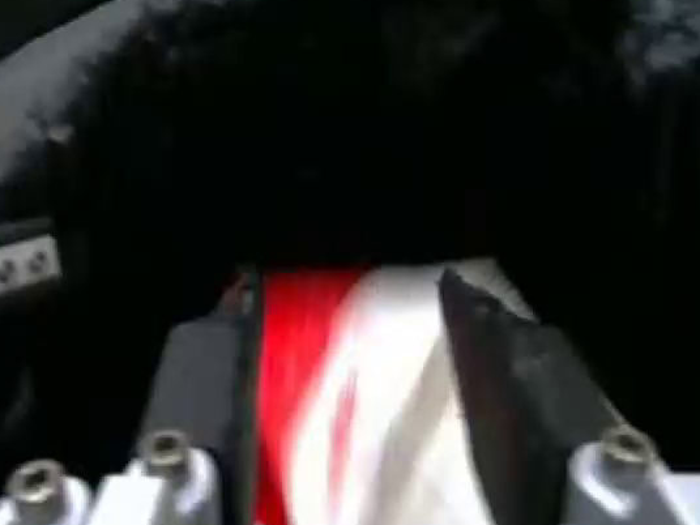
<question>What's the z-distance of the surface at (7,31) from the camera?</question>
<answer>About 65.0 centimeters</answer>
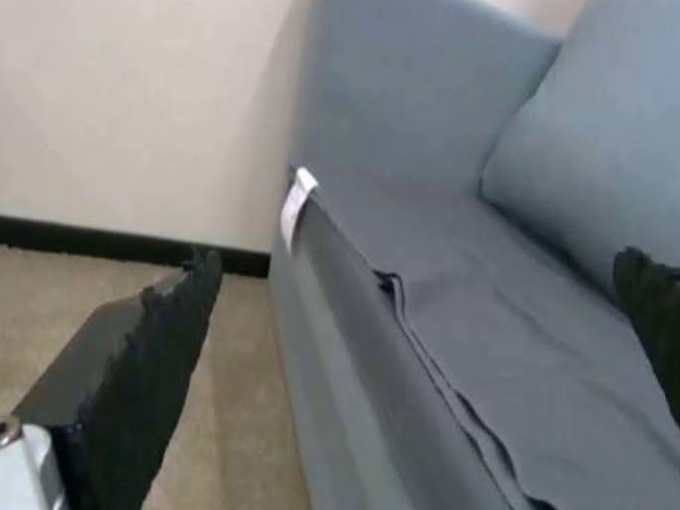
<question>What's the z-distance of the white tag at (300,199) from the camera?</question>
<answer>About 74.0 centimeters</answer>
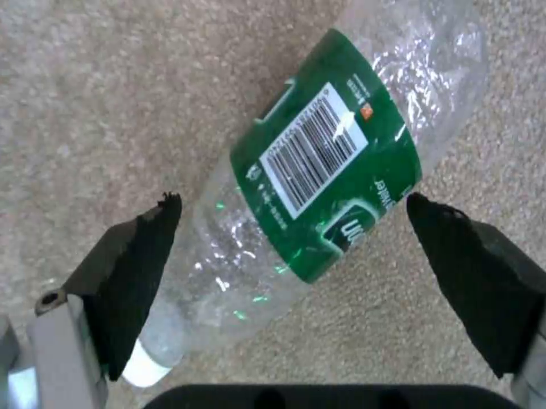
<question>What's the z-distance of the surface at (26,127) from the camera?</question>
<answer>About 13.7 centimeters</answer>
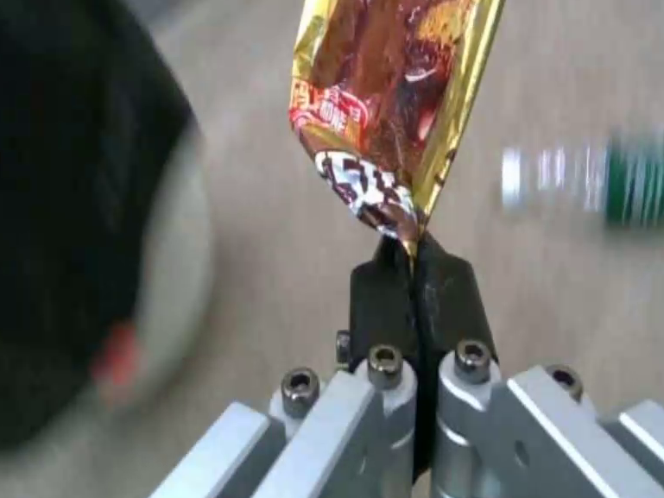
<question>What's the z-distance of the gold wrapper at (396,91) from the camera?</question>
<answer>About 11.8 centimeters</answer>
